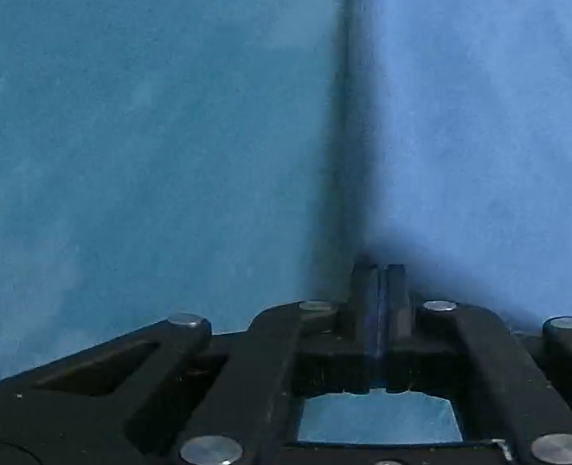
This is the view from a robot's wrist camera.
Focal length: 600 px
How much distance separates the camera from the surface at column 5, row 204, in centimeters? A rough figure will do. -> 14
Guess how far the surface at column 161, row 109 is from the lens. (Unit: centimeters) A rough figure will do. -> 17
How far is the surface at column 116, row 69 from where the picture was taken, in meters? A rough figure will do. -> 0.17
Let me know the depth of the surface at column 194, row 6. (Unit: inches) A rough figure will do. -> 8
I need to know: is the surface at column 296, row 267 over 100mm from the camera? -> yes
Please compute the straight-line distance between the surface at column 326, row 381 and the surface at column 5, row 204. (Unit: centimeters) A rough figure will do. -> 9
